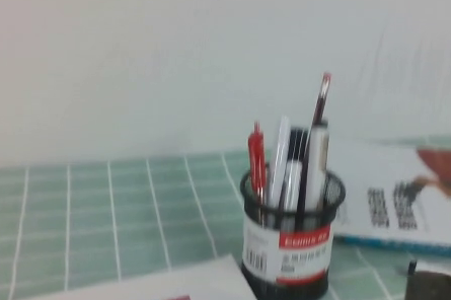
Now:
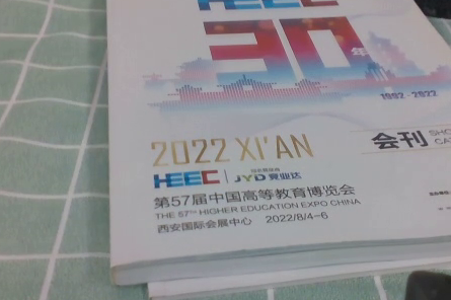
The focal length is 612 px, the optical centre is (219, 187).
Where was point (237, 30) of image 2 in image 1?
out of view
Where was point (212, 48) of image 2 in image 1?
out of view
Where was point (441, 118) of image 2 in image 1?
out of view
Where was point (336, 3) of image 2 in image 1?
out of view
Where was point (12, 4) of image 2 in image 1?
out of view
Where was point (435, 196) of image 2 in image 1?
out of view
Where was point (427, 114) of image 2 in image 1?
out of view
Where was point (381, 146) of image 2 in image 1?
out of view
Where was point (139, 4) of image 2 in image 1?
out of view
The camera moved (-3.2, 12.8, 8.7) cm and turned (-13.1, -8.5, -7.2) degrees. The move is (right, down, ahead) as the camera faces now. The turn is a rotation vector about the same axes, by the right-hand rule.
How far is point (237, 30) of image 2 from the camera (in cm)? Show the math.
In image 1: out of view, so can't triangulate
Estimated depth ≈ 42.0 cm
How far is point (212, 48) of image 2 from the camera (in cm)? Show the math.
In image 1: out of view, so can't triangulate
Estimated depth ≈ 40.2 cm
